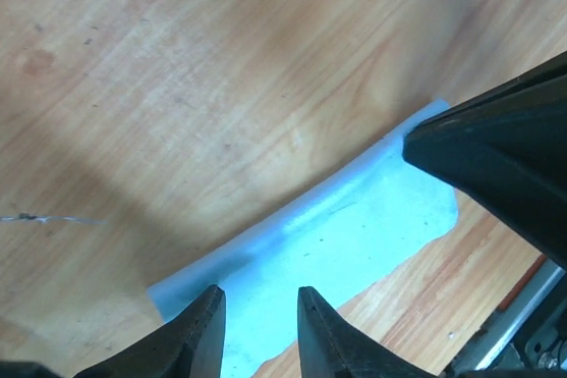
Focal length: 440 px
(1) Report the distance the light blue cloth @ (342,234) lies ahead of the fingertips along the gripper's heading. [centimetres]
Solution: 3.6
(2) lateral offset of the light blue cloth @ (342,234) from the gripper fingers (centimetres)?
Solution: right 3.3
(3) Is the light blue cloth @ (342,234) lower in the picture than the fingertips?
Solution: no
